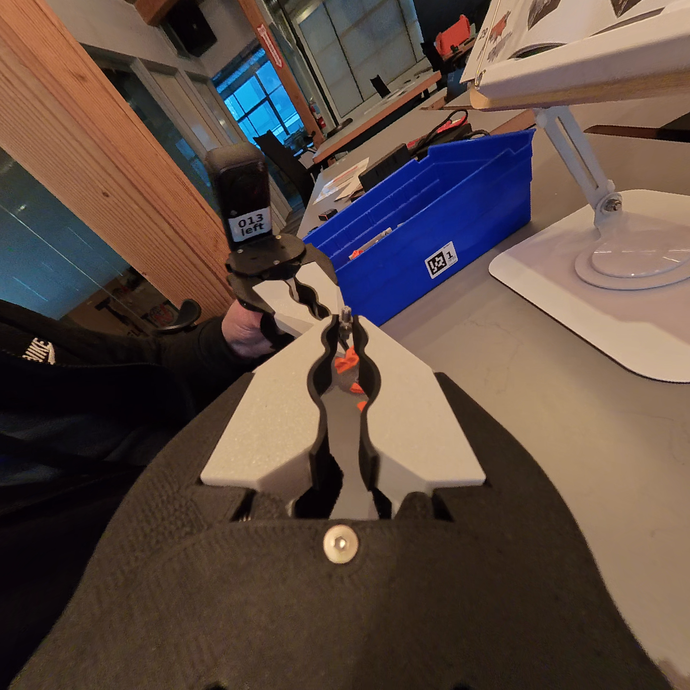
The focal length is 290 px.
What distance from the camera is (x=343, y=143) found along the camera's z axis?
160.0cm

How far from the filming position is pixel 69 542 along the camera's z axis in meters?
0.218

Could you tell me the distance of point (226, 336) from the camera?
1.199 feet

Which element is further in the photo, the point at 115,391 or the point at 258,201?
the point at 115,391

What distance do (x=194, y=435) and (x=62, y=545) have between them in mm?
255

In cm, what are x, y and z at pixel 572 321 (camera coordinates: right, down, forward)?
(19.1, -1.9, 24.3)

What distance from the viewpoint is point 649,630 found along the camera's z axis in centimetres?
12.7

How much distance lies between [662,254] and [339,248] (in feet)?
1.292

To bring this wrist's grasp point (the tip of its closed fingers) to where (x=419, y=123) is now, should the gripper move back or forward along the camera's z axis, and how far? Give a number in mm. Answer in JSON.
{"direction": "forward", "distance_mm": 954}

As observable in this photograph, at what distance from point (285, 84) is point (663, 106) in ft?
16.417

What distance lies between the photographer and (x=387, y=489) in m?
0.074

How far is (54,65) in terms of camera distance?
478 millimetres

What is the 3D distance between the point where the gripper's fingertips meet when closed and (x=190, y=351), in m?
0.331

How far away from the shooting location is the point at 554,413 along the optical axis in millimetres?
205

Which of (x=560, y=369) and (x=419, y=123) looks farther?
(x=419, y=123)

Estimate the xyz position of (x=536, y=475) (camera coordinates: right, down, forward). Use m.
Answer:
(0.043, 0.029, 0.065)

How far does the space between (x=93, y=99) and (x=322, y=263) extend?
2.067 feet

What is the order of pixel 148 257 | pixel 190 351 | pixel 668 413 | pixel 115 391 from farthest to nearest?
pixel 148 257, pixel 190 351, pixel 115 391, pixel 668 413

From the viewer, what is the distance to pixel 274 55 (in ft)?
12.514

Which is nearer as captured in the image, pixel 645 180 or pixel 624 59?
pixel 624 59

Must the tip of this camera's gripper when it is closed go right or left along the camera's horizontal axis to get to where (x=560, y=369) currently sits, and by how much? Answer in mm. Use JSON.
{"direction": "right", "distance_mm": 167}

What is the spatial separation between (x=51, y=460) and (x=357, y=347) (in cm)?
30.0

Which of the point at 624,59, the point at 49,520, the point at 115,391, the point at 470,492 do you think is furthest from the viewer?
the point at 115,391

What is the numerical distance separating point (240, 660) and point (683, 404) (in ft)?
0.836

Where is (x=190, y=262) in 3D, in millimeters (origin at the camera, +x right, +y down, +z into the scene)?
(-347, -186, 651)

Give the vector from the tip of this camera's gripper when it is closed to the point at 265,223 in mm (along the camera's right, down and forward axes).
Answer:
(-76, -101, 123)

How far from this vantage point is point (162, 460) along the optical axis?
67 mm
